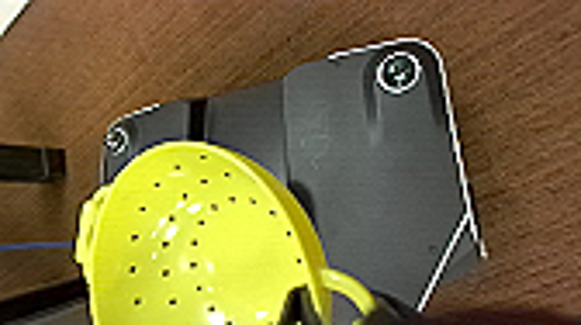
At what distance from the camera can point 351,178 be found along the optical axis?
0.43 m

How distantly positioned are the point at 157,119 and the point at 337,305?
1.547 ft

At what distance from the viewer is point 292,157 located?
0.47 m

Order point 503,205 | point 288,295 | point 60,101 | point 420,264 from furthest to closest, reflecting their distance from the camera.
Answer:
point 60,101 → point 503,205 → point 420,264 → point 288,295

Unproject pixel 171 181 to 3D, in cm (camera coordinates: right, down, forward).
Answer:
(-6.4, 1.0, 17.0)

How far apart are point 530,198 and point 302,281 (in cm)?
61.0

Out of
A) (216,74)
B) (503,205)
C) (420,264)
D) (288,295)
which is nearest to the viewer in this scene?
(288,295)

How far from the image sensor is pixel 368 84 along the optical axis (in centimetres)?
44.4

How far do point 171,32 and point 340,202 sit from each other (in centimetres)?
80.7

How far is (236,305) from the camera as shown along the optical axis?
0.537 ft

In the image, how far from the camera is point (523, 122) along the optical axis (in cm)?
58.2

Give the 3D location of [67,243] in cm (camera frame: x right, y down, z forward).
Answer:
(-73.6, 27.1, 103.3)

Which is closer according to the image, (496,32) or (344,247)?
(344,247)

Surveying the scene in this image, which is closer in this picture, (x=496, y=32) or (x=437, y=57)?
(x=437, y=57)

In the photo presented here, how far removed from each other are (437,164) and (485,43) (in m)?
0.38

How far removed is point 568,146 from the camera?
1.820ft

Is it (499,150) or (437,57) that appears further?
(499,150)

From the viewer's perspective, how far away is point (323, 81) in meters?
0.48

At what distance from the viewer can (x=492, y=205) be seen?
59.8 centimetres

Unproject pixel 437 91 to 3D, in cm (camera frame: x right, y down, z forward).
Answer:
(19.2, -9.2, 40.6)

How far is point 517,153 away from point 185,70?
2.807 ft

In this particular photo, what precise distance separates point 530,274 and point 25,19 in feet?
6.08

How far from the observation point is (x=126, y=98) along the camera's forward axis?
103.2 cm
